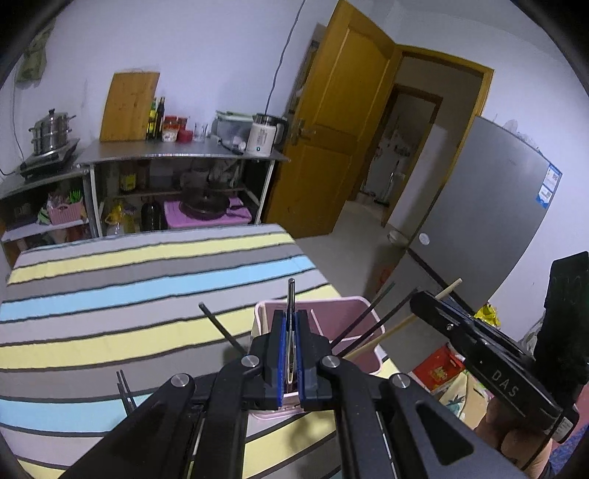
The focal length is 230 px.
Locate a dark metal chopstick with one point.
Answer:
(291,299)

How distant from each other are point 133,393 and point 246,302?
252 millimetres

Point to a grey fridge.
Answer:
[489,206]

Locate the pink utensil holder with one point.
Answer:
(353, 313)

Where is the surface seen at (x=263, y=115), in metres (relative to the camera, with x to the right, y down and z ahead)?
(-0.152, -0.756, 1.036)

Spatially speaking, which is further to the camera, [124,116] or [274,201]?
[274,201]

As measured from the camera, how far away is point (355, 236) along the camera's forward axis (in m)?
2.396

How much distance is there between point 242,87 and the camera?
1178 millimetres

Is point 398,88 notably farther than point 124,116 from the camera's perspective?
Yes

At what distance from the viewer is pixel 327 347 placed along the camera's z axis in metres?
0.089

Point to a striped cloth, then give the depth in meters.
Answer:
(147, 280), 0.354 meters

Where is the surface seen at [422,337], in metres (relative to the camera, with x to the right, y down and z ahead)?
(0.712, 0.439, 1.031)

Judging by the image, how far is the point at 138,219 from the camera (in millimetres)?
1267

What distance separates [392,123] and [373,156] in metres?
0.685

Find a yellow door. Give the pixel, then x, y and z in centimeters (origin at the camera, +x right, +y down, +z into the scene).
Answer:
(342,129), at (36.9, -92.8, 143.0)

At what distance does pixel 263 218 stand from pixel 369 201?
2447 mm

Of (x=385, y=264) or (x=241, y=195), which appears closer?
(x=241, y=195)

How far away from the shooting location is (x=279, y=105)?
1409 mm

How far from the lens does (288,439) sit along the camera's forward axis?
0.739 feet

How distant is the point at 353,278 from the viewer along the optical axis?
178.8 centimetres

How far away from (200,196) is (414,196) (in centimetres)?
246.4

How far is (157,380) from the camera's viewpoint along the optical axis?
0.764ft
